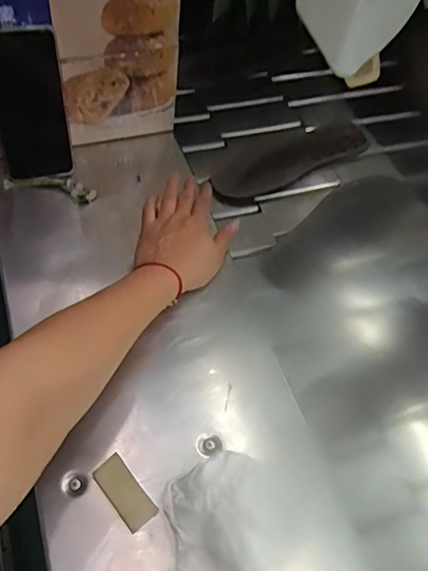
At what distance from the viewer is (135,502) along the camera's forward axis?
426 mm

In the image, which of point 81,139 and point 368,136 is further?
point 368,136

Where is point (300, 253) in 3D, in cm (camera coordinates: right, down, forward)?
(10.5, -3.9, 65.2)

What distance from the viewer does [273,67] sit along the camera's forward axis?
883mm

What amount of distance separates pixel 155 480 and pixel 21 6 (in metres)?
0.478

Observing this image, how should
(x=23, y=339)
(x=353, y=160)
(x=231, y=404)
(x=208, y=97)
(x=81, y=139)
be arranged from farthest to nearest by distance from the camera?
(x=208, y=97)
(x=353, y=160)
(x=81, y=139)
(x=231, y=404)
(x=23, y=339)

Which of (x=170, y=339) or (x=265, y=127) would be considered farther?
(x=265, y=127)

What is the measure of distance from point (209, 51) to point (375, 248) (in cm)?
41.5

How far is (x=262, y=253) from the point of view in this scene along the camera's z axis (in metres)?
0.648

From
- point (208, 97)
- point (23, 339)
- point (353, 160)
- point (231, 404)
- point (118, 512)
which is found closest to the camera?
point (23, 339)

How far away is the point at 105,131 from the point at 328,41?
30.2 cm

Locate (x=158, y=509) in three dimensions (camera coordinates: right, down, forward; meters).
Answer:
(-0.047, 0.187, 0.428)

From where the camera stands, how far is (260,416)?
19.40 inches

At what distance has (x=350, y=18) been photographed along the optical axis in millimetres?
667

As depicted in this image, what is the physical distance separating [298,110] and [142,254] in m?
0.439

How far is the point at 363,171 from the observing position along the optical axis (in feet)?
2.508

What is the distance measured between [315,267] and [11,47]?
419 millimetres

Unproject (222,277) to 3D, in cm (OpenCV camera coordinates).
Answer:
(0.9, -0.9, 59.3)

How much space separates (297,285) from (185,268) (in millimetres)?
173

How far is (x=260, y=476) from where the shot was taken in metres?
0.434

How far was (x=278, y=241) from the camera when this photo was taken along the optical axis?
66.1 cm

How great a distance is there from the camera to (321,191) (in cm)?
73.1

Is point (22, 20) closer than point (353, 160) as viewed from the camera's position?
Yes
